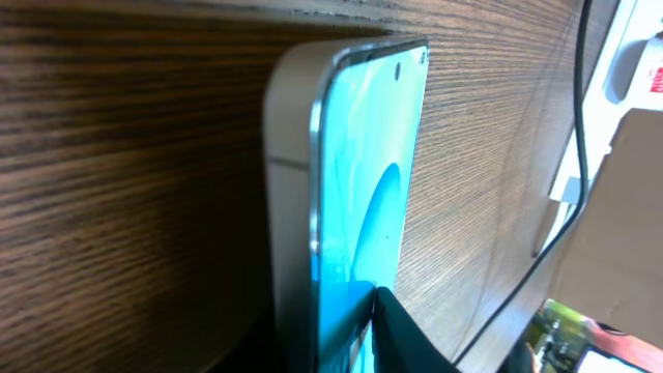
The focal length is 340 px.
- end effector line-up move for the phone: 0.003 meters right; 0.038 meters up.
- the phone distance from viewpoint: 0.066 meters.
